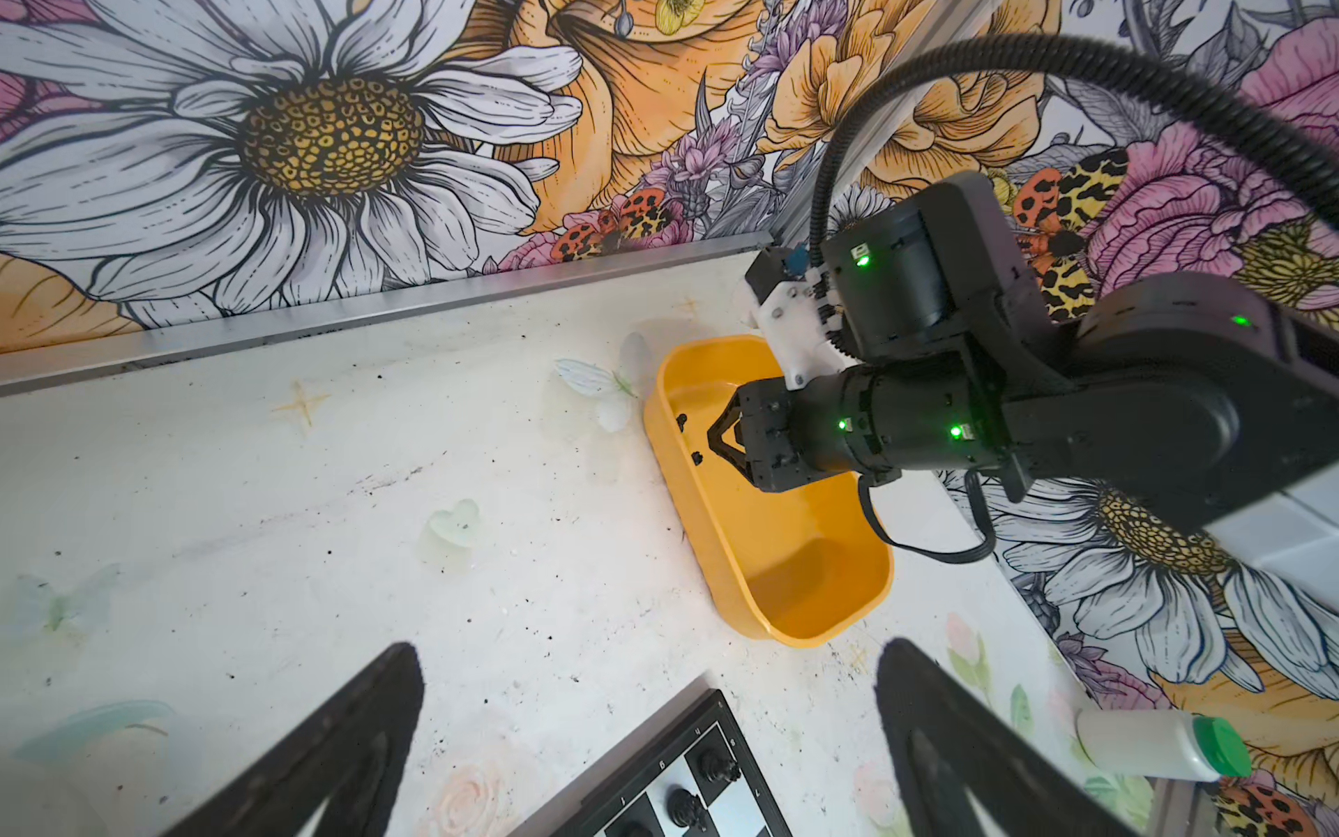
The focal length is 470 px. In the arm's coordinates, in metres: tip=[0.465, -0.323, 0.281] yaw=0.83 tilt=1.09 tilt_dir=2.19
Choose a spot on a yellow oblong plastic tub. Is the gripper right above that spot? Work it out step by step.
Yellow oblong plastic tub: pixel (797, 565)
Where the gripper would land: (493, 717)
Error right in the picture ~ 0.253 m
Error up in the picture ~ 0.111 m
Picture right, in the arm's axes = (cos(yaw), sin(yaw)) = (cos(0.83), sin(0.83)) = (0.675, 0.738)
Picture up, in the arm's axes = (-sin(yaw), cos(yaw)) = (-0.738, 0.675)
Move = error right * picture right + error up * picture up = 0.253 * (0.675, 0.738) + 0.111 * (-0.738, 0.675) = (0.089, 0.262) m
New position = tip + move = (0.465, -0.323) + (0.089, 0.262) = (0.554, -0.061) m
Distance to move = sqrt(0.089**2 + 0.262**2) = 0.277 m
Lined up (within 0.02 m)? 0.277 >= 0.02, so no
